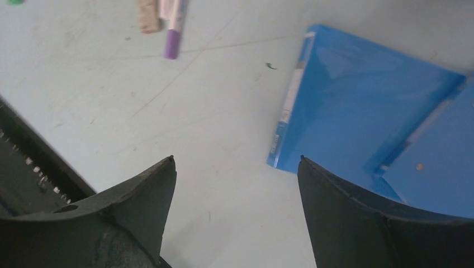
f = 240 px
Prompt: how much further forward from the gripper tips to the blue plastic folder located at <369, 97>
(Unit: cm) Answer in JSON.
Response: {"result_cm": 11.6}

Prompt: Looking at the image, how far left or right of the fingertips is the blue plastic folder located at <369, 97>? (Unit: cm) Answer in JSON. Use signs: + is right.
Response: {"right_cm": 14.6}

